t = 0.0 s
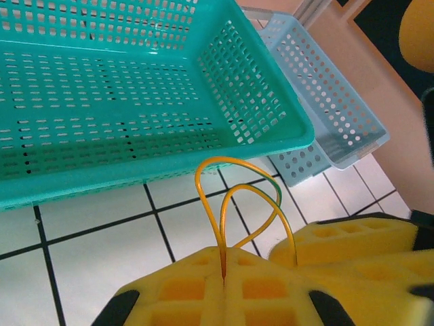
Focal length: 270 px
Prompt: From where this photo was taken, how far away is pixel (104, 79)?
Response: That's 12.9 inches.

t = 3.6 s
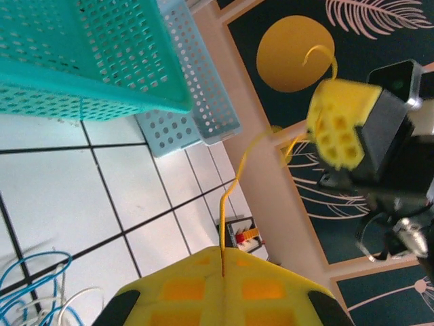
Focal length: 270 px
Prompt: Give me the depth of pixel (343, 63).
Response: It's about 23.6 inches away.

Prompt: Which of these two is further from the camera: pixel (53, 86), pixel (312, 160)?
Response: Pixel (312, 160) lies farther out.

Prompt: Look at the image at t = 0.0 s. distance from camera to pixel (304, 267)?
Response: About 3.7 inches from the camera.

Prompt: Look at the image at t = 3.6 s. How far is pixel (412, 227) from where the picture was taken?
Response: 9.0 inches or so.

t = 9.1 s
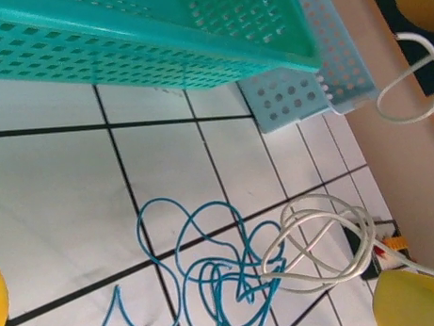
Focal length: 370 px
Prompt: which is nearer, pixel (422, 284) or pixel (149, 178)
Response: That would be pixel (422, 284).

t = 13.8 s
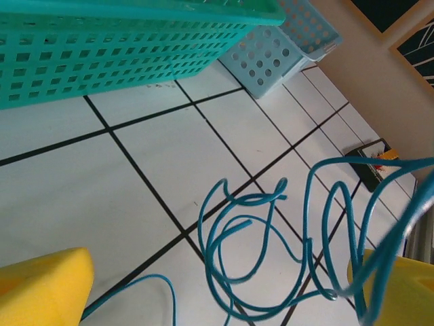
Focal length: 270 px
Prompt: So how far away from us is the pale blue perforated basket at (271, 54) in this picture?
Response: 12.1 inches or so.

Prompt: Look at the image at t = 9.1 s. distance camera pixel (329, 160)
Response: Approximately 20.9 inches.

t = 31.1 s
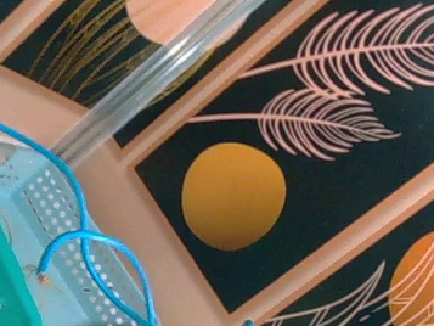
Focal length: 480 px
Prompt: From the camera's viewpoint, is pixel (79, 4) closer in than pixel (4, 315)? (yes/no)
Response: No

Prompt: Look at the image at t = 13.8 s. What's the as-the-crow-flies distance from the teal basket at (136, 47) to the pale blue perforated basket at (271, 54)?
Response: Roughly 7.2 inches.

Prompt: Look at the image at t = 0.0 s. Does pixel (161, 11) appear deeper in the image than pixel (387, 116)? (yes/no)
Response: No

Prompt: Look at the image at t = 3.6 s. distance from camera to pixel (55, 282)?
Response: Roughly 8.2 inches from the viewpoint.

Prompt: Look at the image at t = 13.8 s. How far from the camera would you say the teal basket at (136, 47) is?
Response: The teal basket at (136, 47) sits about 6.9 inches away.

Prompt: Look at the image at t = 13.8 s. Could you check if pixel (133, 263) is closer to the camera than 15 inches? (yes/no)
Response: Yes

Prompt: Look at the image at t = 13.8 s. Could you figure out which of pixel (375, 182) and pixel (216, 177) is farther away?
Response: Pixel (375, 182) is farther.

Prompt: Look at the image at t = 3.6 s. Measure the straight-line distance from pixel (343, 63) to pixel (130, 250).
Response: approx 23.1 inches

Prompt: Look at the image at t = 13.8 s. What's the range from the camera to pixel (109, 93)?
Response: Approximately 9.0 inches.

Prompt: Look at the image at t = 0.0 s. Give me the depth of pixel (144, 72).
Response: It's roughly 14.4 inches from the lens.

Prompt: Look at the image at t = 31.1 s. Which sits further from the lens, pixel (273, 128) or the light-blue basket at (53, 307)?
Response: Pixel (273, 128) is deeper.

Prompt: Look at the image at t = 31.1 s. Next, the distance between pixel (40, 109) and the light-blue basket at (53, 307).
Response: Roughly 13.5 inches in a straight line.

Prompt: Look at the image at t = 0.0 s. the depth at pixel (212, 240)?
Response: Looks like 11.5 inches.

